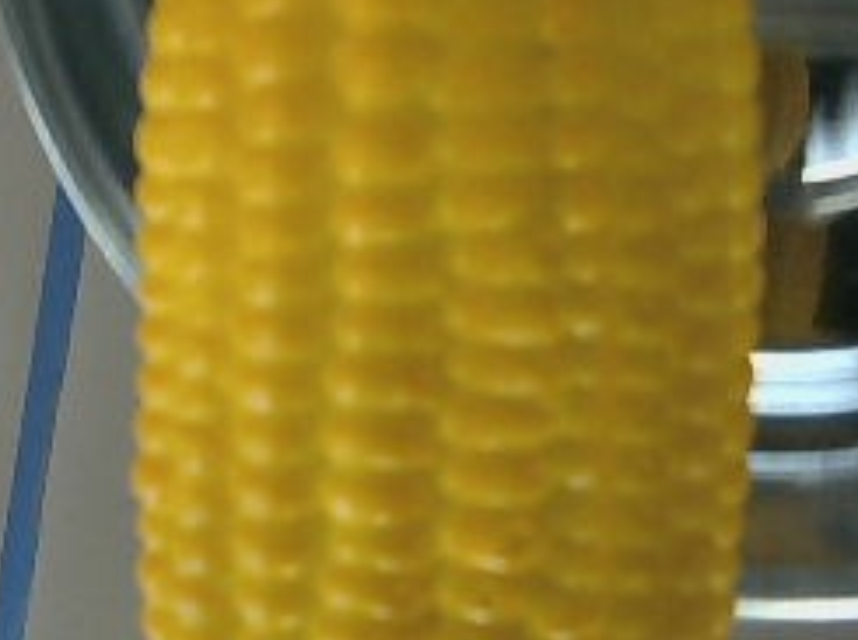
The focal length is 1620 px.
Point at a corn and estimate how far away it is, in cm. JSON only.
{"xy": [457, 124], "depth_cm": 11.3}
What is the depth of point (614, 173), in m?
0.115
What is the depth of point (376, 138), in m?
0.114
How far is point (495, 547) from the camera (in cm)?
11.6
